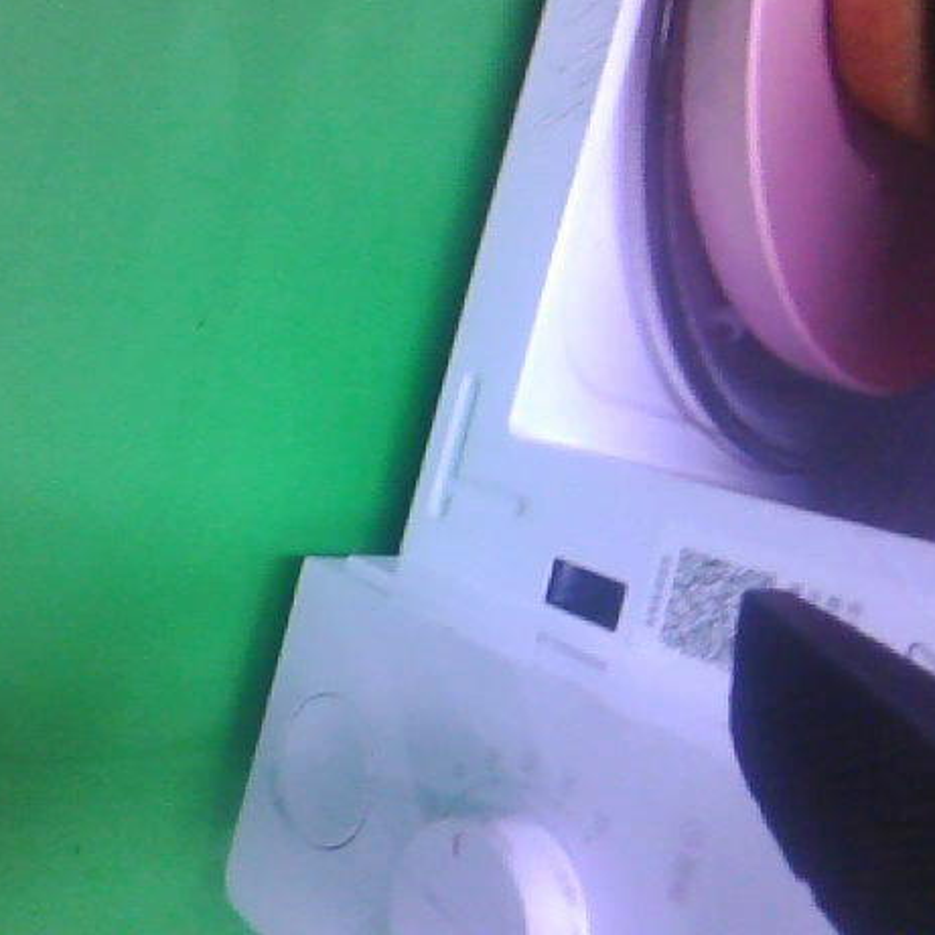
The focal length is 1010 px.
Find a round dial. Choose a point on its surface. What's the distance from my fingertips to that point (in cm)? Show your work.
Where the fingertips would meet: at (341, 676), depth ≈ 12.0 cm
Round dial: at (489, 883), depth ≈ 18.8 cm
Forward = object depth - fingertip depth = 18.8 - 12.0 = 6.8 cm
Right of the fingertips ≈ 2.7 cm
Down from the fingertips ≈ 5.5 cm
Total distance = sqrt(forward^2 + right^2 + down^2) = sqrt(6.8^2 + 2.7^2 + 5.5^2) = 9.2 cm
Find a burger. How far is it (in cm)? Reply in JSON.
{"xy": [907, 45], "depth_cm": 29.0}
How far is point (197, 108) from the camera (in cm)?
23.7
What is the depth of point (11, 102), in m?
0.212
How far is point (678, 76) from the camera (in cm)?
26.3
